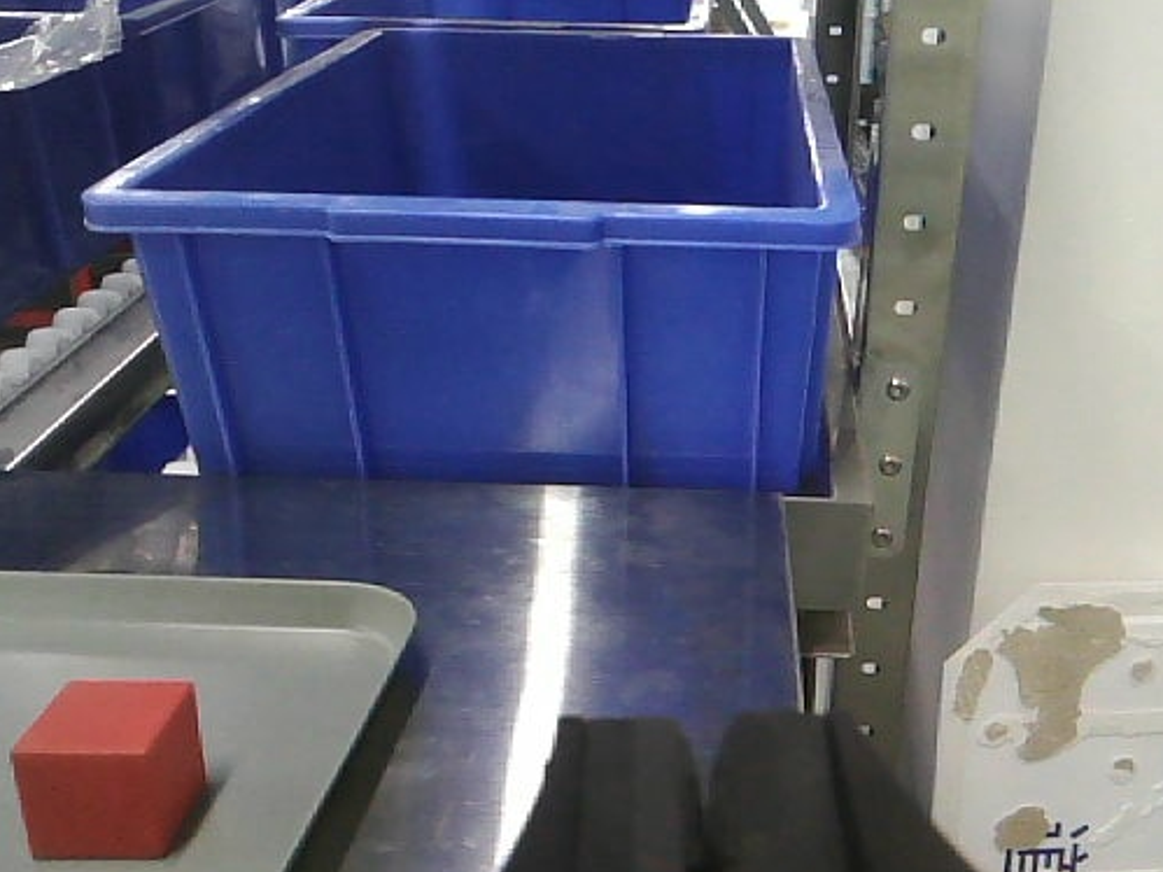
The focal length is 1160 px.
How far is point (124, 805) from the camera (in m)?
0.298
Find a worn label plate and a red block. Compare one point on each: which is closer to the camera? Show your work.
Worn label plate: at (1147, 777), depth ~ 83.9 cm
Red block: at (113, 768), depth ~ 29.4 cm
Depths: 29.4 < 83.9
Closer: red block
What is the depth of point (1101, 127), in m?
0.694
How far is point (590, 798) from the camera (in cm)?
9.8
